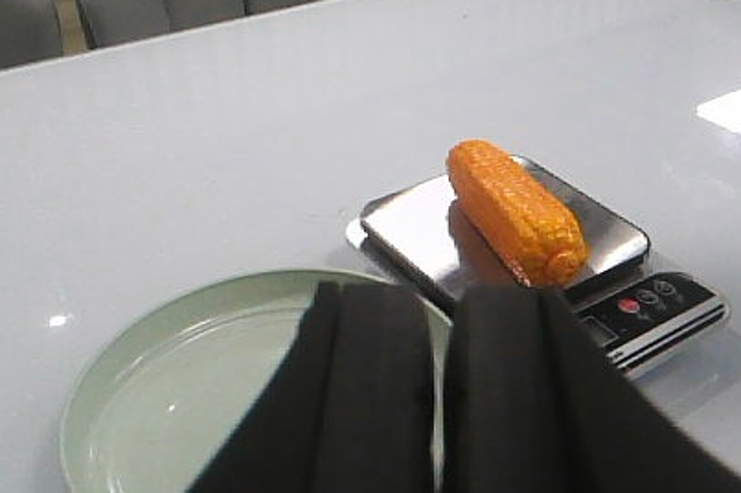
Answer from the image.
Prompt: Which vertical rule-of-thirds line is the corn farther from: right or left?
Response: left

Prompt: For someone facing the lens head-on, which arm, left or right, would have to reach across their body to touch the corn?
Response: right

